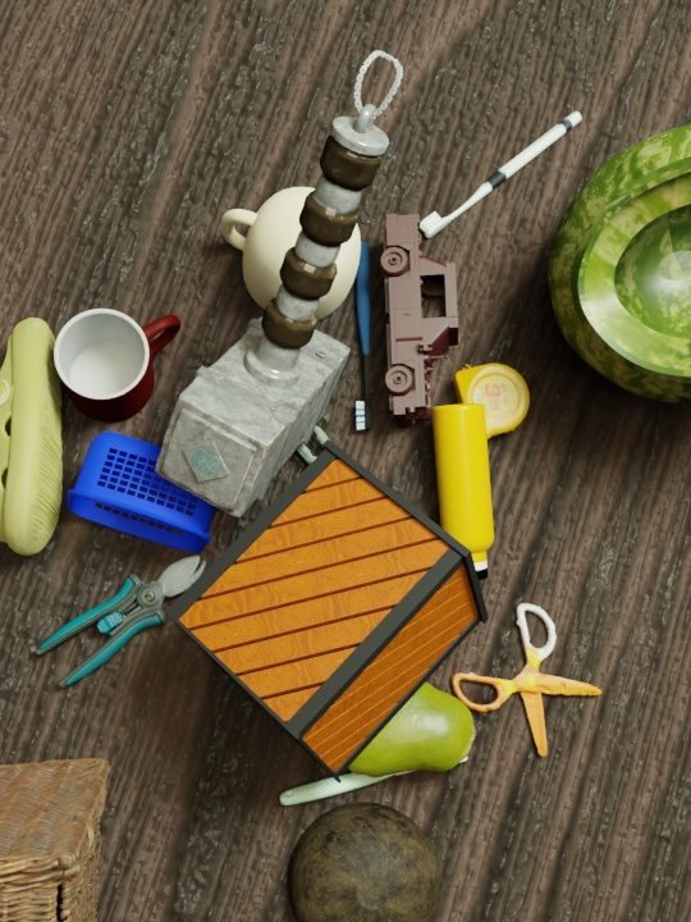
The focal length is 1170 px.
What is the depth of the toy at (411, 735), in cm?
92.7
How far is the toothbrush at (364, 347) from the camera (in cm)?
100.4
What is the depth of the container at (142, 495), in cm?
92.2
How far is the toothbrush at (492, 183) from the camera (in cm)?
104.5
